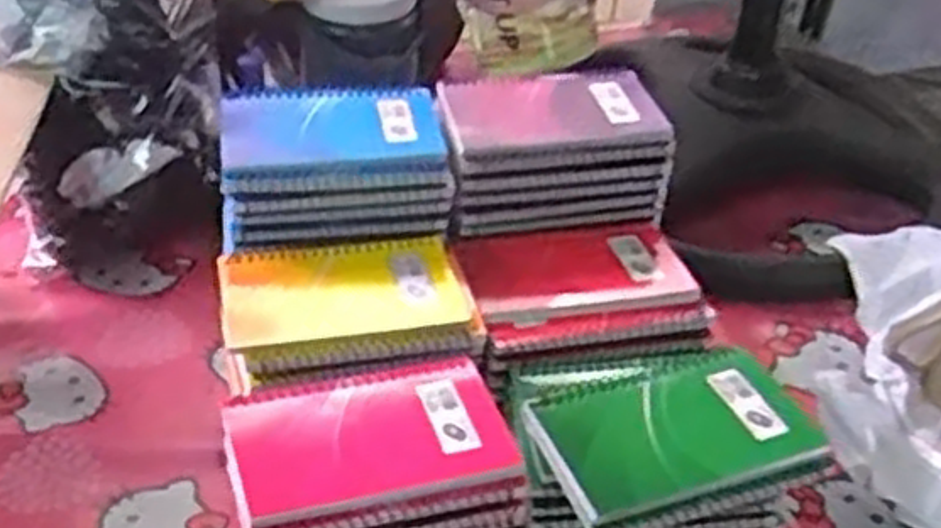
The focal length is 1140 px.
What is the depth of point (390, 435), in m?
0.56
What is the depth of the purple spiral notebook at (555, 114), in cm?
72.4
